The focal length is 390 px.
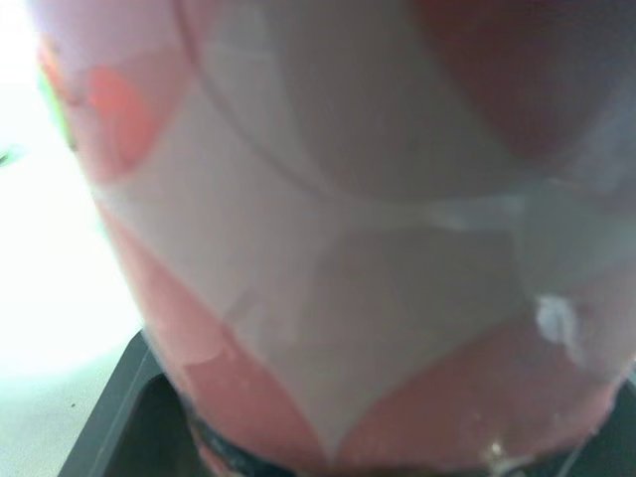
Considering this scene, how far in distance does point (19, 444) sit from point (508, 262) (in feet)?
0.43

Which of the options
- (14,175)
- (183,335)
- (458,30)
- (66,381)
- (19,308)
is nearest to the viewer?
(458,30)

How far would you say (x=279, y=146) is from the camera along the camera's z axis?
0.05m

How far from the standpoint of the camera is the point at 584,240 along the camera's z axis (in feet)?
0.22

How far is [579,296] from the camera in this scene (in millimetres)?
74

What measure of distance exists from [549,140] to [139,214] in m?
0.06

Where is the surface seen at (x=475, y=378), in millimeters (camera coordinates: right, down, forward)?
(23, 21, 58)

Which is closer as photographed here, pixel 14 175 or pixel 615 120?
pixel 615 120

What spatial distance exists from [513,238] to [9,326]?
176 mm

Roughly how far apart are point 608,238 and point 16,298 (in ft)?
0.67

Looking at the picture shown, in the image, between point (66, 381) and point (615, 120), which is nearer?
point (615, 120)

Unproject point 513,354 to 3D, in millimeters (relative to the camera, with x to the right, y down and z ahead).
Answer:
(30, 18, 59)

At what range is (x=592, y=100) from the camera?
0.174 ft

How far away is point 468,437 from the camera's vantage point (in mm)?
60

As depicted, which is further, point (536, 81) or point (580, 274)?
point (580, 274)

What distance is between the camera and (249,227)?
5.4cm

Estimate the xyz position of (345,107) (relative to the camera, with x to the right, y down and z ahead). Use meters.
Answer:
(0.003, -0.016, 0.046)

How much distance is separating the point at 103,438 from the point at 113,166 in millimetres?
43

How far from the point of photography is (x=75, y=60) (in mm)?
61

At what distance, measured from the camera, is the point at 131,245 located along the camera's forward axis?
0.230ft

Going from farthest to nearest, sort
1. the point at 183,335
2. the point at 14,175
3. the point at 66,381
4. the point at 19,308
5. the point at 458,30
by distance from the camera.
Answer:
the point at 14,175 → the point at 19,308 → the point at 66,381 → the point at 183,335 → the point at 458,30

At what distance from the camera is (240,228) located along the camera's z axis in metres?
0.05
